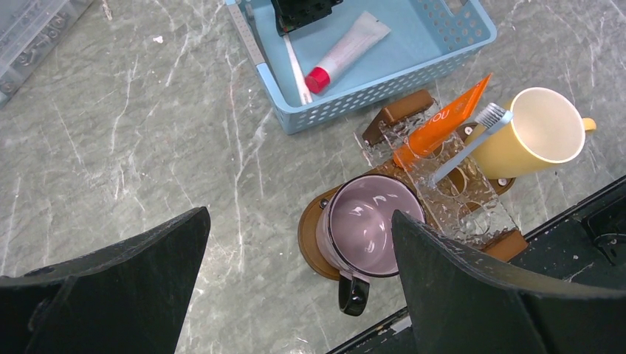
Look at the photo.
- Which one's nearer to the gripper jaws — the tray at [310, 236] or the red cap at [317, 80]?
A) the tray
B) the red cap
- A) the tray
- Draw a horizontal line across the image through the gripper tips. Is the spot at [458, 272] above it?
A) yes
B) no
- B) no
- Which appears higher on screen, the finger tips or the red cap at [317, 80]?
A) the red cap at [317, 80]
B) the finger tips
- A) the red cap at [317, 80]
